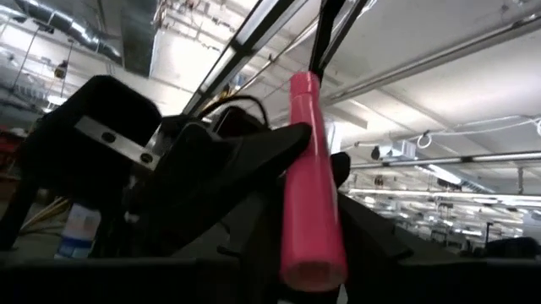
[request] Determine whether the pink highlighter is within 6 centimetres of the end-effector fingertips.
A) Yes
B) No
[reply] A) Yes
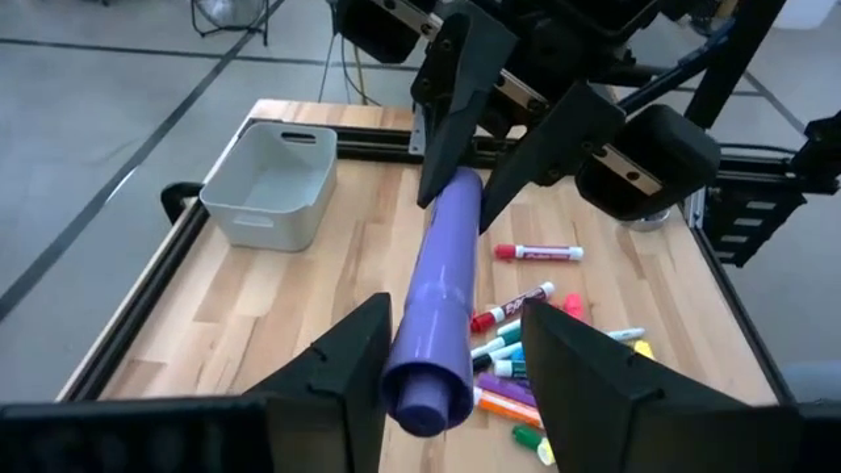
[request] Determine whether the purple marker at (x=427, y=375) is within 7.2 centimetres of the end-effector fingertips.
A) Yes
B) No
[reply] A) Yes
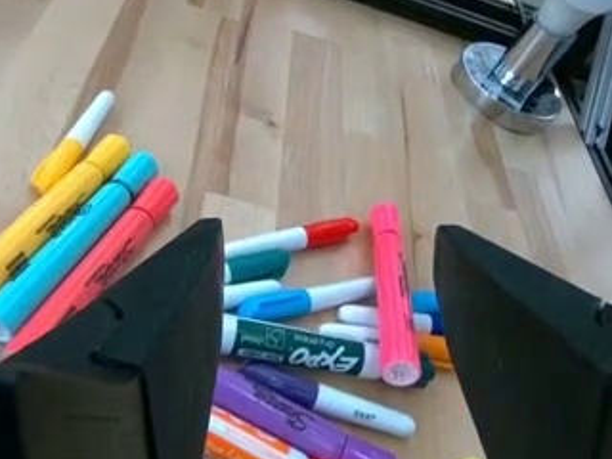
[request] Determine whether the pink marker at (x=396, y=345) is within 10 centimetres of the end-effector fingertips.
A) No
B) Yes
[reply] A) No
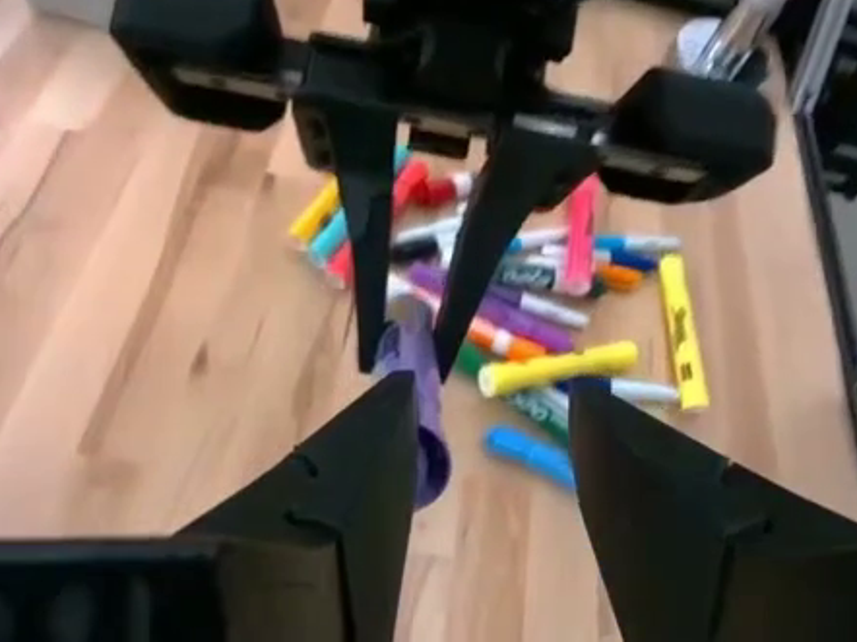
[request] Determine whether the marker at (x=607, y=359) is within 60 centimetres of the end-effector fingertips.
A) No
B) Yes
[reply] B) Yes
